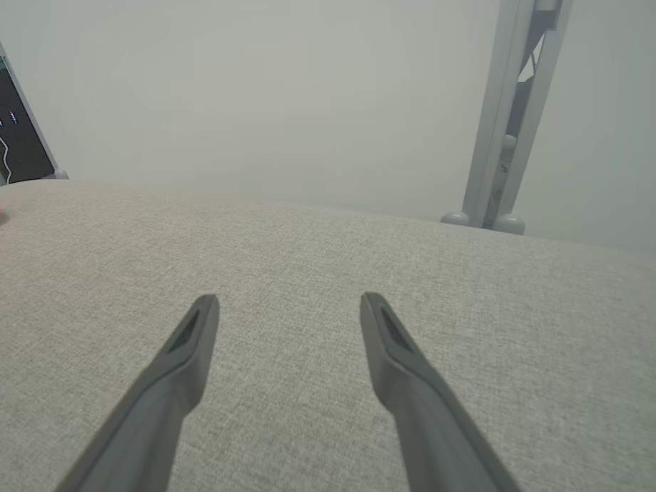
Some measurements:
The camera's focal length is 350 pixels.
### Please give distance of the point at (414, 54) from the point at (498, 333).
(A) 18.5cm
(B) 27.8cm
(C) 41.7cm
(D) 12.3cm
(C)

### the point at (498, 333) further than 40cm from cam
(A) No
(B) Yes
(A)

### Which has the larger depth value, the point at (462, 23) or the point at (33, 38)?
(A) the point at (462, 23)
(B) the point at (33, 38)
(B)

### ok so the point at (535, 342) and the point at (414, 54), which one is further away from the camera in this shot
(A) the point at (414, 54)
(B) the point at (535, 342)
(A)

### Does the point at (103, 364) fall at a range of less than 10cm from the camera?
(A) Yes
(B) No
(B)

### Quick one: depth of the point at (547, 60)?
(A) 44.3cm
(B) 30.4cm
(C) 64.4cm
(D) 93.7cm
(A)

